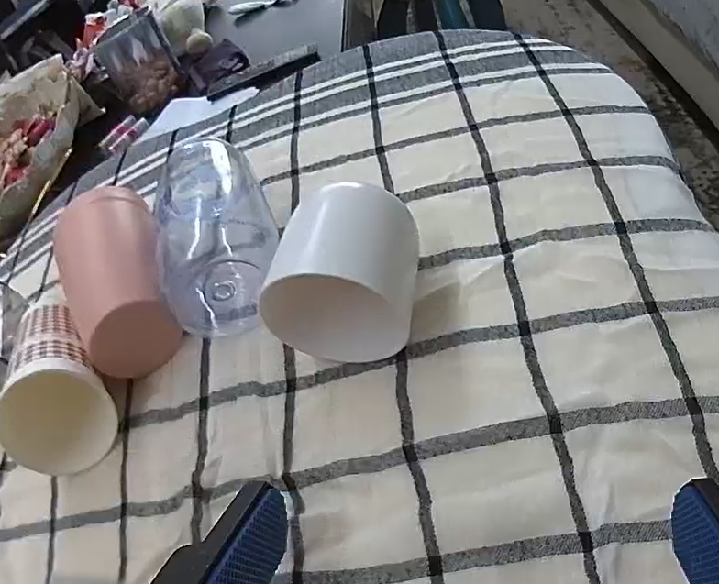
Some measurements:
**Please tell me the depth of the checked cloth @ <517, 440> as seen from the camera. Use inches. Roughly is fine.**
9 in

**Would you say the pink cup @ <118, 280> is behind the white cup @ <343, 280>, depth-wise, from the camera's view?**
yes

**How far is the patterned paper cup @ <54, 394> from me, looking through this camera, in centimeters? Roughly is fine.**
27 cm

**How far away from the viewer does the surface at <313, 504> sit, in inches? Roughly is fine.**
9 in

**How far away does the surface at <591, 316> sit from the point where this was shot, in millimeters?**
239 mm

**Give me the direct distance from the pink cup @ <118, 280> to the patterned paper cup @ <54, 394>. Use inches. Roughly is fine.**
3 in

